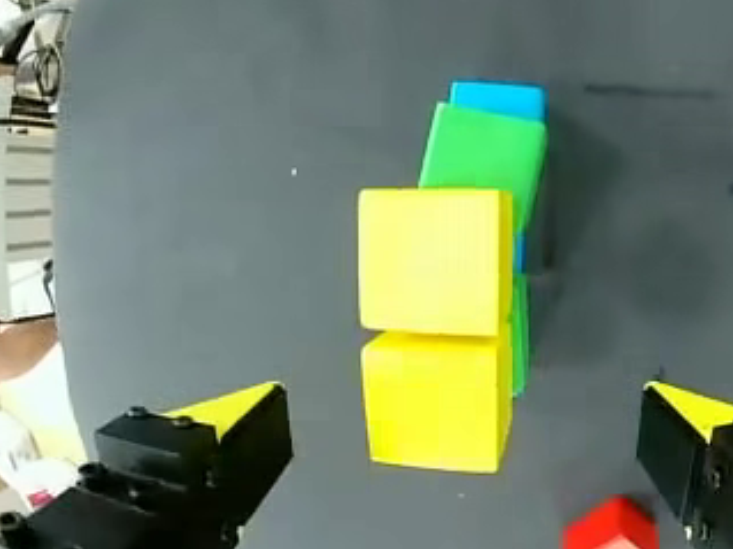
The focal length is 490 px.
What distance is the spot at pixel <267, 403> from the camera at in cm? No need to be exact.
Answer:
10
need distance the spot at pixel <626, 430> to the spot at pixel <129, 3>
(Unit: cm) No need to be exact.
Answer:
35
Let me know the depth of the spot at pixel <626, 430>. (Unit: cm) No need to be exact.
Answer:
17
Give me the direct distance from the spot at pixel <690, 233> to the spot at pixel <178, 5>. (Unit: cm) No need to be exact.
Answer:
28
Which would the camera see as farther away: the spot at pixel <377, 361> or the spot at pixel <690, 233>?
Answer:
spot at pixel <690, 233>
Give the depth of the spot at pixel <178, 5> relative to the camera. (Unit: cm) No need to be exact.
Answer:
23
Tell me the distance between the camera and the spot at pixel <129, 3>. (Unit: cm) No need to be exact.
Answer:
25
